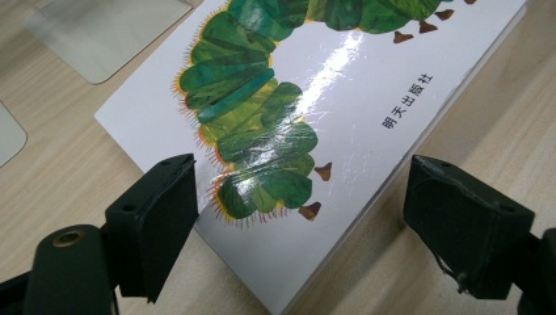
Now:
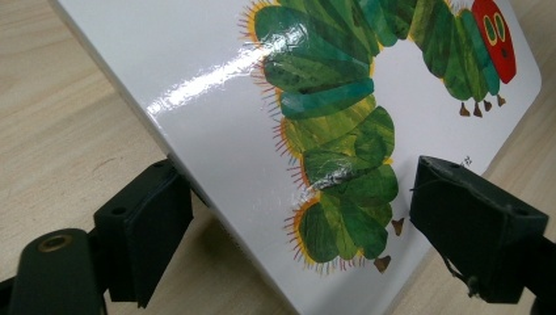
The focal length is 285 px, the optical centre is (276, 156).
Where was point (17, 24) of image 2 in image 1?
[52, 97]
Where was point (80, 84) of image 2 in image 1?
[91, 128]
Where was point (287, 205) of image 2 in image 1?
[207, 180]
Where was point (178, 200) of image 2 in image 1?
on the gripper
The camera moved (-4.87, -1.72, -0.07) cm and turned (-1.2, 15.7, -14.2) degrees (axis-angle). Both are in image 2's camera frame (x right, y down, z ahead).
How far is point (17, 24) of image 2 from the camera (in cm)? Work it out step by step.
In image 1: (52, 97)
Lens distortion: small
Without the rotation = (52, 97) rotated by (1.2, -15.7, 14.2) degrees = (-83, -12)
Parallax in x = -83 - 17 = -100 px
Pixels from centre = -83 - 276 = -359 px
Depth = (focal length * move right - pixels from centre * move ahead) / parallax = (285 * (-4.87) - (-359) * (-0.07)) / (-100) = (-1387.95 - 25.13) / (-100) = -1413.08 / (-100) = 14.1 cm
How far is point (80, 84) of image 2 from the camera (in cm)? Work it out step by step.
In image 1: (91, 128)
Lens distortion: small
Without the rotation = (91, 128) rotated by (1.2, -15.7, 14.2) degrees = (-30, 46)
Parallax in x = -30 - 80 = -110 px
Pixels from centre = -30 - 276 = -306 px
Depth = (focal length * move right - pixels from centre * move ahead) / parallax = (285 * (-4.87) - (-306) * (-0.07)) / (-110) = (-1387.95 - 21.42) / (-110) = -1409.37 / (-110) = 12.8 cm
